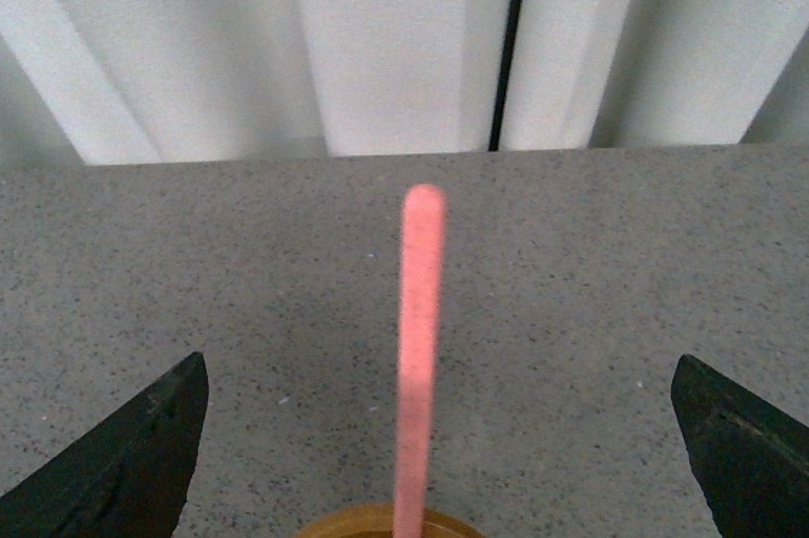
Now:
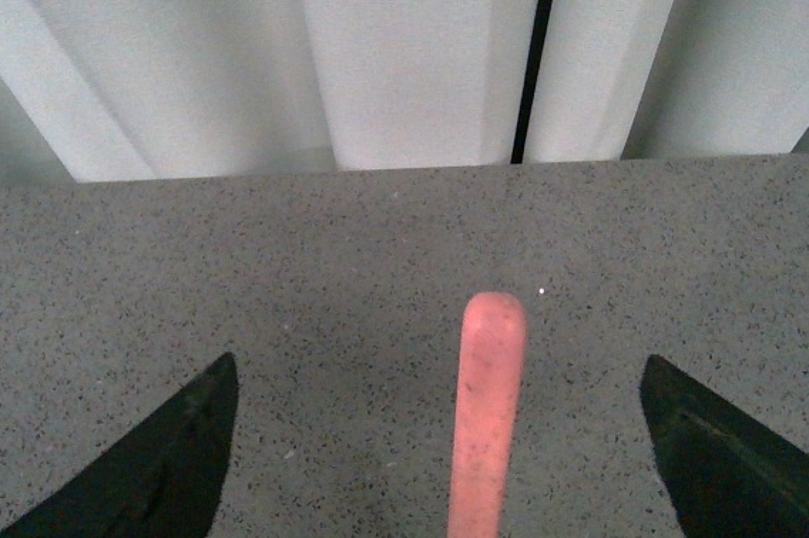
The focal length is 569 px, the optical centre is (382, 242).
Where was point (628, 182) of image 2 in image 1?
[592, 168]
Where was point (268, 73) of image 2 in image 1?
[266, 66]
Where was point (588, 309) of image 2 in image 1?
[551, 278]
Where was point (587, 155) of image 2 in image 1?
[556, 144]
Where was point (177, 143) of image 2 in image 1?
[182, 128]
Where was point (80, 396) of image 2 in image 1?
[95, 352]
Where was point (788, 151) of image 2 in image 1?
[736, 141]
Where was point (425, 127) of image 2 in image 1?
[408, 116]
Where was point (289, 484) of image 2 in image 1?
[283, 425]
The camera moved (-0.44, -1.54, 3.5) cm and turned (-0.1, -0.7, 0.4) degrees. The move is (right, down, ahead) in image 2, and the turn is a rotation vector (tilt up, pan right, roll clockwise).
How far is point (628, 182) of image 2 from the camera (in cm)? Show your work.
In image 1: (592, 168)
Lens distortion: small
Corrected for the turn = (592, 168) rotated by (0.1, 0.7, -0.4) degrees = (599, 165)
Parallax in x = 599 - 628 = -29 px
Pixels from centre = 599 - 382 = 217 px
Depth = (focal length × move right - pixels from centre × move ahead) / parallax = (569 × (-0.44) - 217 × 3.5) / (-29) = (-250.36 - 759.5) / (-29) = -1009.86 / (-29) = 34.8 cm
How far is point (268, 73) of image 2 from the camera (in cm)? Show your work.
In image 1: (266, 66)
Lens distortion: small
Corrected for the turn = (266, 66) rotated by (0.1, 0.7, -0.4) degrees = (272, 66)
Parallax in y = 66 - 73 = -7 px, too small to triangulate
Depth by eye ≈ 35.3 cm
